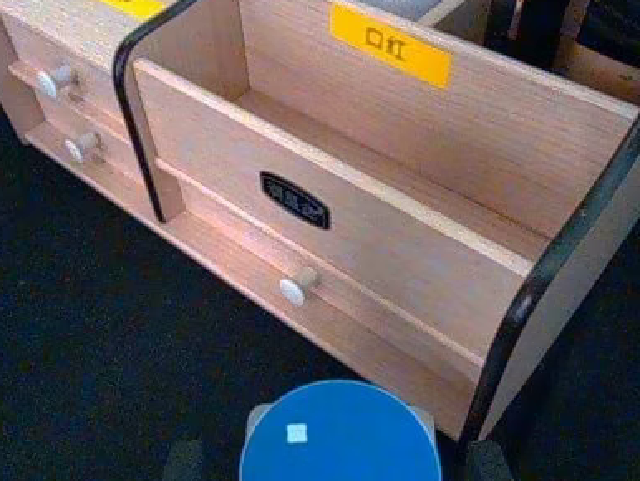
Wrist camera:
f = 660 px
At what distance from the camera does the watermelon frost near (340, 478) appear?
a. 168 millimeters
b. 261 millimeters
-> a.
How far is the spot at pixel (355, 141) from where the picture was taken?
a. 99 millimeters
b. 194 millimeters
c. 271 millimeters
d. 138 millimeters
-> c.
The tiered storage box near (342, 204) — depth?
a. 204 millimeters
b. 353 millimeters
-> a.
